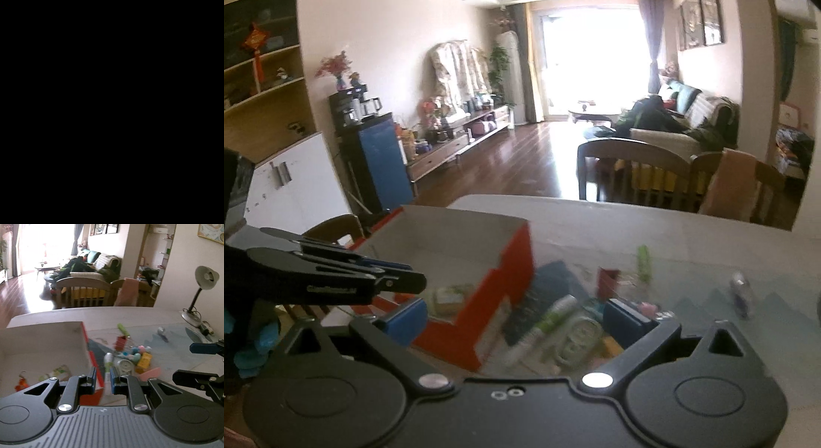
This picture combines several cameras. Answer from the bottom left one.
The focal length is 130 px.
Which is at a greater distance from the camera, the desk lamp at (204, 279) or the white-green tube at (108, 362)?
the desk lamp

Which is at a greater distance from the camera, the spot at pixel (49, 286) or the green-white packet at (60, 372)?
the spot at pixel (49, 286)

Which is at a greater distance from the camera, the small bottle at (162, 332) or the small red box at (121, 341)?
the small bottle

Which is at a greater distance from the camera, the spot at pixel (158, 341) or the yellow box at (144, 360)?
the spot at pixel (158, 341)

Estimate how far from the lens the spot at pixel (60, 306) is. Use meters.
approximately 1.055 m

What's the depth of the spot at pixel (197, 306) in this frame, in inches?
approximately 38.4 in

